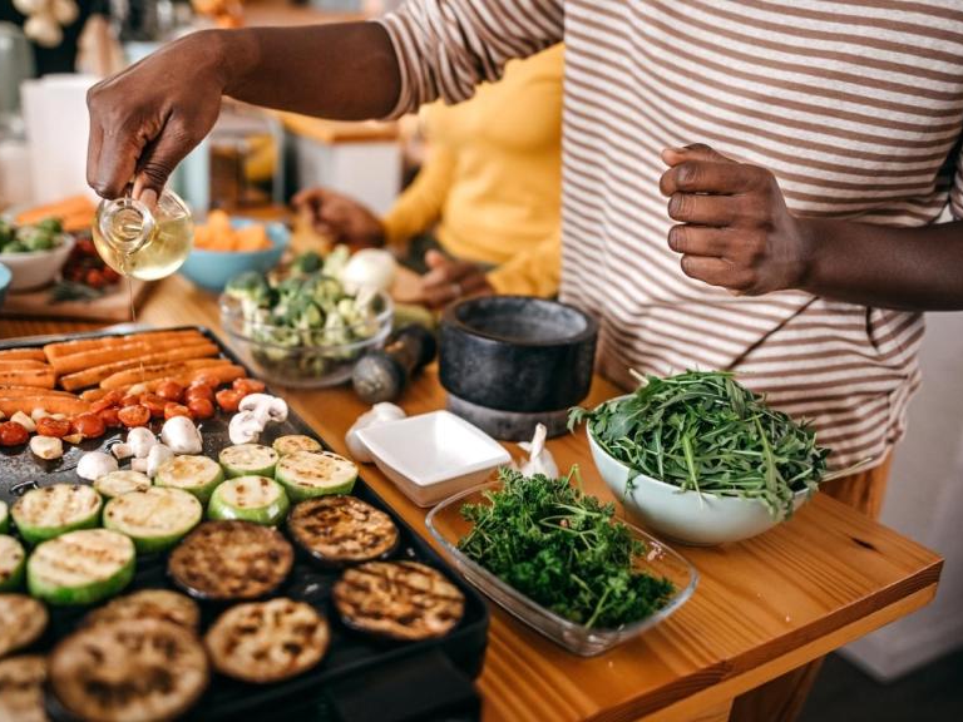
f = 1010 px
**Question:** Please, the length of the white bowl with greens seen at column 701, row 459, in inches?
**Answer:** Approximately 7.3 in

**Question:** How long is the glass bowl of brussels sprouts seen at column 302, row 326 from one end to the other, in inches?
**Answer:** Approximately 6.7 in

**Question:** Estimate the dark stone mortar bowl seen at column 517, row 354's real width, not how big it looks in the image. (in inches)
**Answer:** Approximately 5.3 in

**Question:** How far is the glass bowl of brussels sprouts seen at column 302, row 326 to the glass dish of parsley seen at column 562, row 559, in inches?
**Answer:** Approximately 16.7 in

